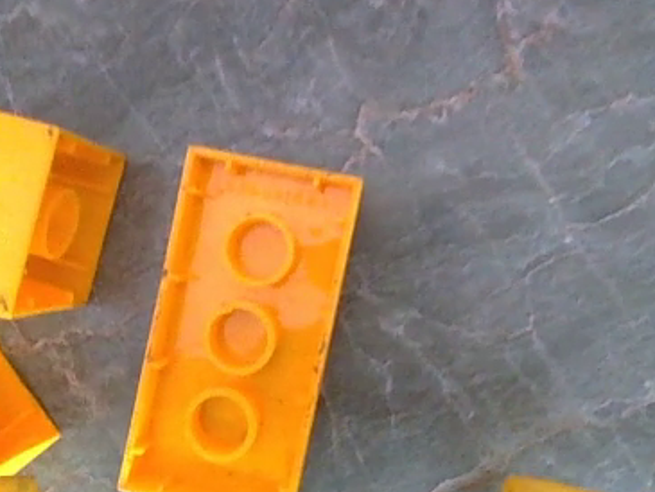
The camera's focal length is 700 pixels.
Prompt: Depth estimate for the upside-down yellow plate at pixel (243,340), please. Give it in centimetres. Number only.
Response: 12.4

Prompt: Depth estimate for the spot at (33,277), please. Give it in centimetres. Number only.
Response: 11.1

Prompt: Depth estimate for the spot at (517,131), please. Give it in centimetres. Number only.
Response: 13.4

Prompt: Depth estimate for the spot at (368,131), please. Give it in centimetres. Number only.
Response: 13.6

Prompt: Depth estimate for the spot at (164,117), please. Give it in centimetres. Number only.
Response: 13.9

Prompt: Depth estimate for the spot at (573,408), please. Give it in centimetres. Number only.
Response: 13.2

